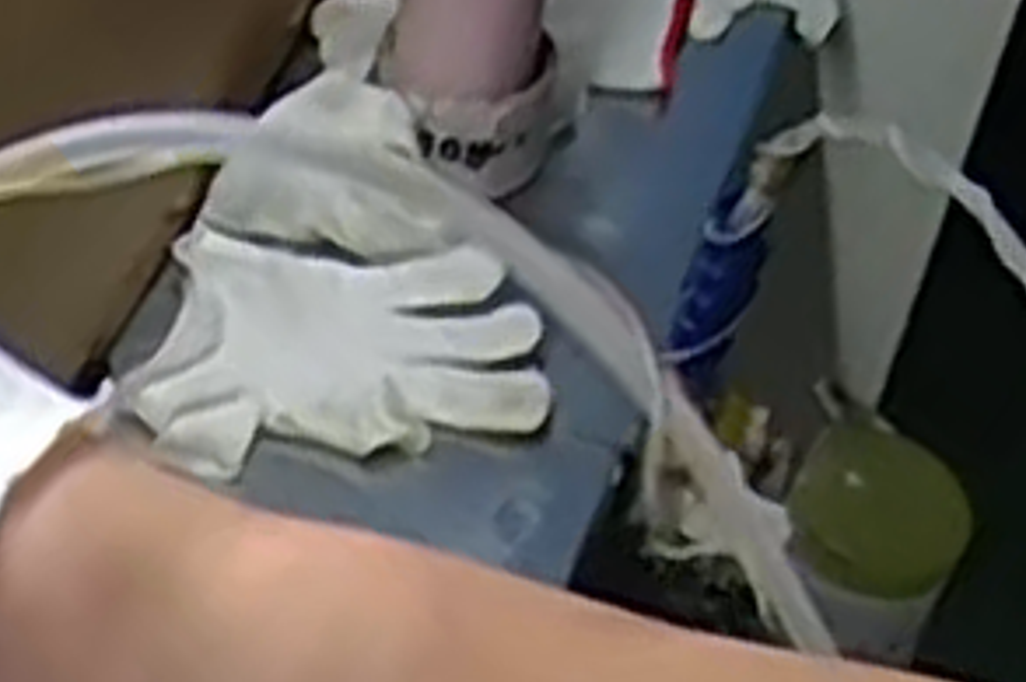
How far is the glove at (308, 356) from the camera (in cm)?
91.3
